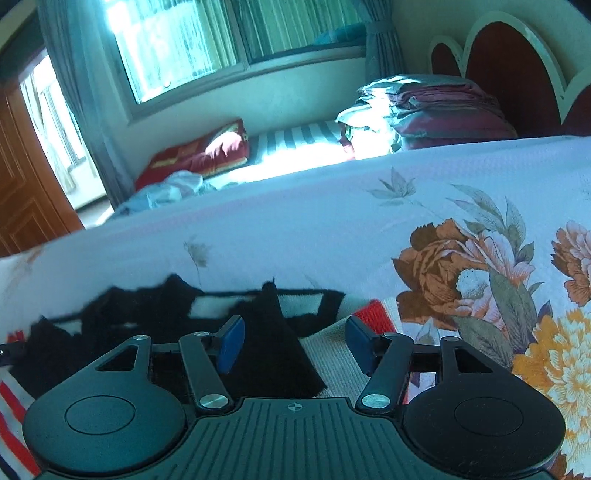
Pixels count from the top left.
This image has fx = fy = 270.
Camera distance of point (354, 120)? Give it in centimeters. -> 101.8 cm
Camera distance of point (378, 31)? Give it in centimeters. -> 115.5 cm
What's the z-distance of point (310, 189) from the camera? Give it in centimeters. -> 33.5 cm
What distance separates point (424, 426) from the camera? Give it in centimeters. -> 4.5 cm
